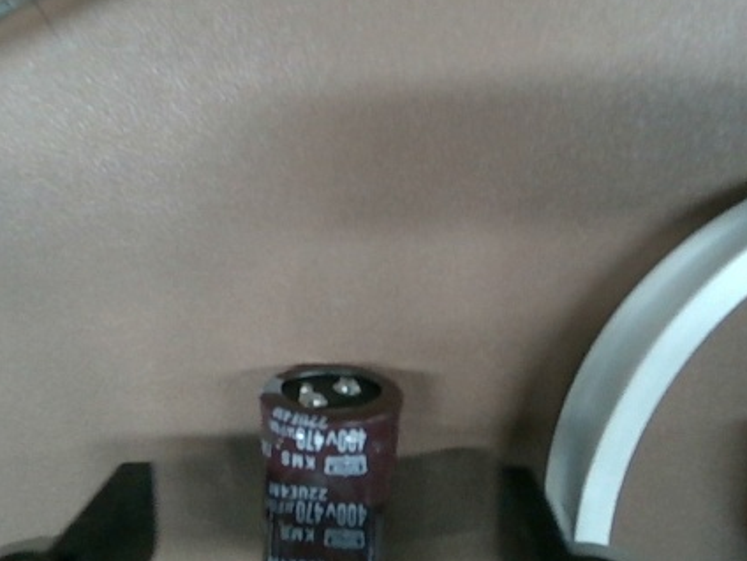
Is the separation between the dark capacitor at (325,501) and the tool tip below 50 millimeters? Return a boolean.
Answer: true
